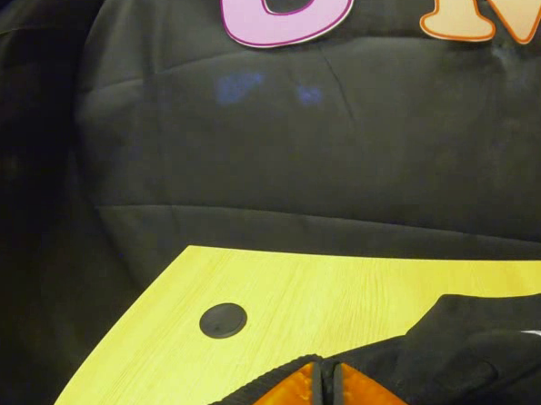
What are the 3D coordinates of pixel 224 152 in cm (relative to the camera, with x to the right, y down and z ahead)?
(-9.0, -10.9, 53.9)

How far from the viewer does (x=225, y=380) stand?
19.8cm

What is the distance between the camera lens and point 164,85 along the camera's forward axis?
1.813ft

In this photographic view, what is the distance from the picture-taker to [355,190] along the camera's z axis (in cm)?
45.5

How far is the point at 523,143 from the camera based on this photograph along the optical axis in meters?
0.296

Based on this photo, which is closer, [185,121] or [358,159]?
[358,159]

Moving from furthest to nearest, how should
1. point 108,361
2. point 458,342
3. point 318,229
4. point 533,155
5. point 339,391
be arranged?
point 318,229
point 533,155
point 108,361
point 458,342
point 339,391

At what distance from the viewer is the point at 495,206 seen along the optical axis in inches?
13.86

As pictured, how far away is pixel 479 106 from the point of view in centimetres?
31.3

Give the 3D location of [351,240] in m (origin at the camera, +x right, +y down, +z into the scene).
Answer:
(0.142, 0.075, 0.489)

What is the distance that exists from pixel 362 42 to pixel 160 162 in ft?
1.580

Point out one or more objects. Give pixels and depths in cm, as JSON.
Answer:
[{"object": "light yellow wooden table", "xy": [259, 299], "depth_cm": 30.0}]

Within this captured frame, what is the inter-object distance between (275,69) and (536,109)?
1.387 ft

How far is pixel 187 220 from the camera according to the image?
631 mm

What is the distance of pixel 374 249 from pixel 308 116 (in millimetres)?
282

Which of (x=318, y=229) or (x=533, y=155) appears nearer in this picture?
(x=533, y=155)

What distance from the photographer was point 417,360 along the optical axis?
0.170m

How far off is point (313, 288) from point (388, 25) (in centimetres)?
43.2
